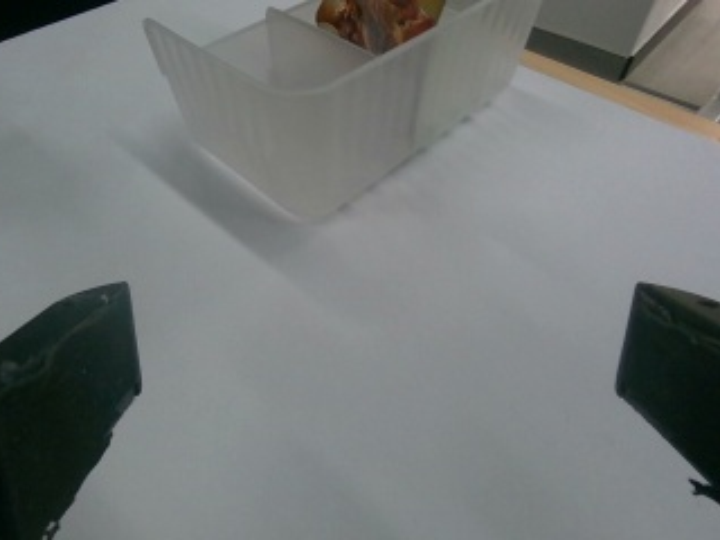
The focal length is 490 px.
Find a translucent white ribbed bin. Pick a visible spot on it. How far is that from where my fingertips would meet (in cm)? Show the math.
Where the fingertips would meet: pixel (372, 307), depth ≈ 11.2 cm
Translucent white ribbed bin: pixel (343, 106), depth ≈ 22.5 cm
Forward = object depth − fingertip depth = 22.5 − 11.2 = 11.3 cm
Right of the fingertips ≈ -0.4 cm
Down from the fingertips ≈ -8.4 cm
Total distance = √(forward² + right² + down²) = √(11.3² + (-0.4)² + (-8.4)²) = 14.1 cm
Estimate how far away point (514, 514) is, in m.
0.189
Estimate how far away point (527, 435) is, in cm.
20.7
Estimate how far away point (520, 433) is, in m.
0.208
